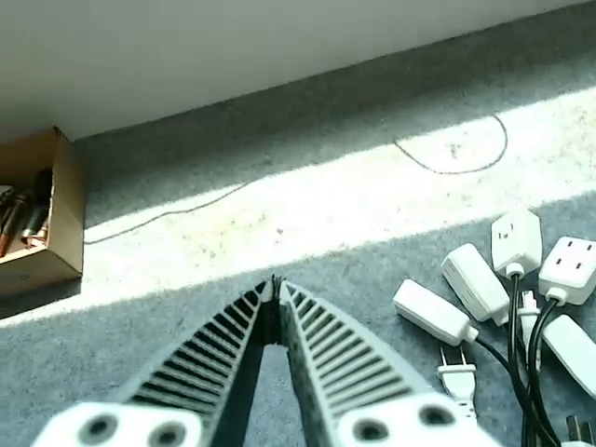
The camera is separated from the spot at pixel (541, 243) by 298 millimetres.
The spot at pixel (185, 370) sits 90 millimetres from the camera.
The image puts the spot at pixel (314, 328) at a depth of 102 millimetres.
Measured in 3D, the distance from the spot at pixel (515, 114) to the spot at pixel (341, 119) is 158 millimetres.
The estimated depth of the spot at pixel (192, 149) from the camera is 429 millimetres.
